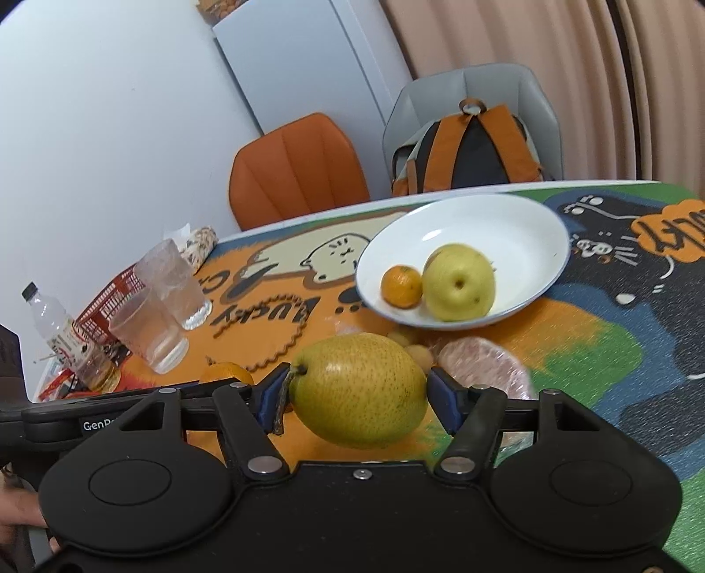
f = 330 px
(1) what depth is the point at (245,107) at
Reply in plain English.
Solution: Depth: 1.118 m.
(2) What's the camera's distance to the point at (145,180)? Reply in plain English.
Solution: The depth is 0.786 m.
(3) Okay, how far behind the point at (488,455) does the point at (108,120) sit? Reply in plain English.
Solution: 0.583 m behind.
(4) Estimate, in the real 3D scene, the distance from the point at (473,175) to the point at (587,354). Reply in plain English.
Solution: The distance is about 0.529 m.
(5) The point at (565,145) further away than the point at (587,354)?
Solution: Yes
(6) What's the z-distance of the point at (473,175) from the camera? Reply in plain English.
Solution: The point at (473,175) sits about 0.637 m away.
